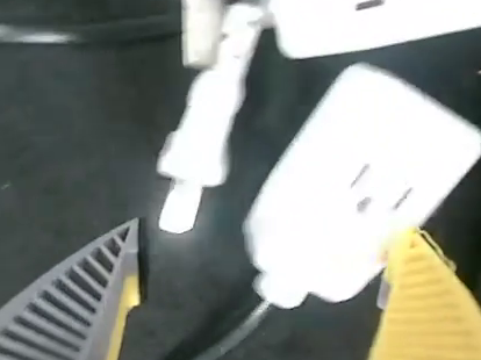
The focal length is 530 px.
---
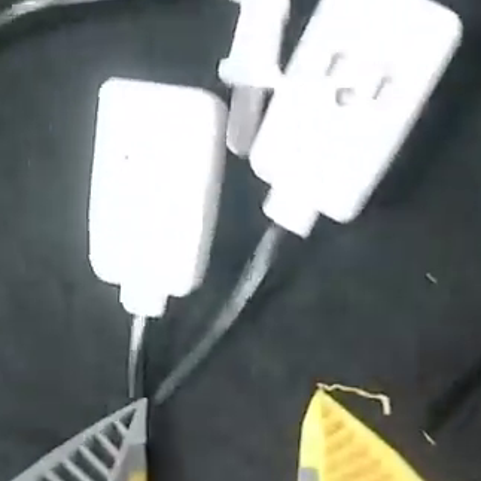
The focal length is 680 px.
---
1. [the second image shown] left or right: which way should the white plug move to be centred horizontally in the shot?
Right.
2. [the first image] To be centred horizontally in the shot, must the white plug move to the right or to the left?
Left.
